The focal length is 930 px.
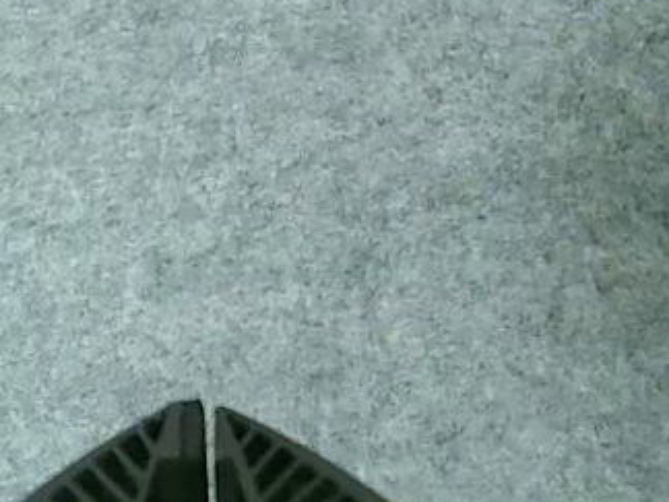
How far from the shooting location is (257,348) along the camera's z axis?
0.318m

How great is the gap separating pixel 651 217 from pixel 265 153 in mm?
130

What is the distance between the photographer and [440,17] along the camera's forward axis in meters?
0.330

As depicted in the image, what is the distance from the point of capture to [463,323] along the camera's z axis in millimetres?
309

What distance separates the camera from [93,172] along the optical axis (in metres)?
0.341

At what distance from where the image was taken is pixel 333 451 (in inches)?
12.14

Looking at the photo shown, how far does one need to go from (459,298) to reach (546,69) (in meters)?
0.083

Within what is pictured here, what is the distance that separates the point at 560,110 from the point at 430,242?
6.1 centimetres

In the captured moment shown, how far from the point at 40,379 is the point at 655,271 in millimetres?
212

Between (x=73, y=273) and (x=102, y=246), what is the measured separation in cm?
1.4

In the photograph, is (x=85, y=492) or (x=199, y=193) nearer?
(x=85, y=492)

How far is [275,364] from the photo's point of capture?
316 mm

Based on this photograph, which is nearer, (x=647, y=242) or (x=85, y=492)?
(x=85, y=492)

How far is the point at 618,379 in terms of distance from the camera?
299 mm

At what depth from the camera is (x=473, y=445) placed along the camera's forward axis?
30.2 cm

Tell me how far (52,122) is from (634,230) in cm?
21.0

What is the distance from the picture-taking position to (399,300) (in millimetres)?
314

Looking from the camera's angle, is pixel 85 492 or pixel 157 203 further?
pixel 157 203

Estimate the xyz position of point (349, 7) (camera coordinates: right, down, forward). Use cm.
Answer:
(0.5, -8.7, 33.6)

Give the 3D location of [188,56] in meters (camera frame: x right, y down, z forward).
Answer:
(-0.054, -0.072, 0.343)

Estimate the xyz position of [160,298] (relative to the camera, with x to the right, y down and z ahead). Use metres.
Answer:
(-0.062, 0.017, 0.327)
